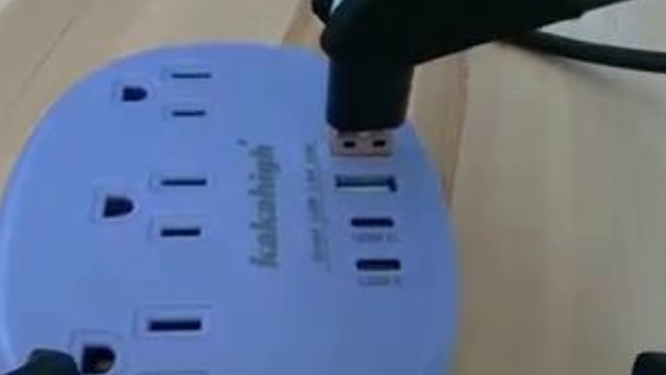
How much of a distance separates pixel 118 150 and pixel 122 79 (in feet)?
0.070

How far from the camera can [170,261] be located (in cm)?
11.7

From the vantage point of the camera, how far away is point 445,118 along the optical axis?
7.96 inches

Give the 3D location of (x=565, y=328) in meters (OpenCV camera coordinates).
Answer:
(0.052, 0.032, 0.156)

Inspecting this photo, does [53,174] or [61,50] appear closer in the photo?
[53,174]

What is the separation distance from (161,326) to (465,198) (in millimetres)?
97

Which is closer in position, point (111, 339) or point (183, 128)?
point (111, 339)

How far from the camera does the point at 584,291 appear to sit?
0.164m

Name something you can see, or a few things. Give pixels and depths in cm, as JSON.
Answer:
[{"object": "topmost USB port", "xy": [363, 185], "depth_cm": 13.4}, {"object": "round lavender power strip", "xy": [235, 293], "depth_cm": 11.4}]

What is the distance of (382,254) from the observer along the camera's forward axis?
0.123 metres

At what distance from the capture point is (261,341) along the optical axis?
109 mm

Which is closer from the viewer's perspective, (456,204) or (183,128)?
(183,128)

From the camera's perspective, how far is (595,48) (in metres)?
0.225

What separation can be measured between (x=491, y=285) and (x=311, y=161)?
0.183ft

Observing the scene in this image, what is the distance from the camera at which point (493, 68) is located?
22.0 cm

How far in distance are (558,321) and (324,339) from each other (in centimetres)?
7.0

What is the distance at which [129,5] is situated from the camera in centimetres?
22.8

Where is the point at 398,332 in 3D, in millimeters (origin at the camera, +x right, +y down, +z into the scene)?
(11, 24, 113)
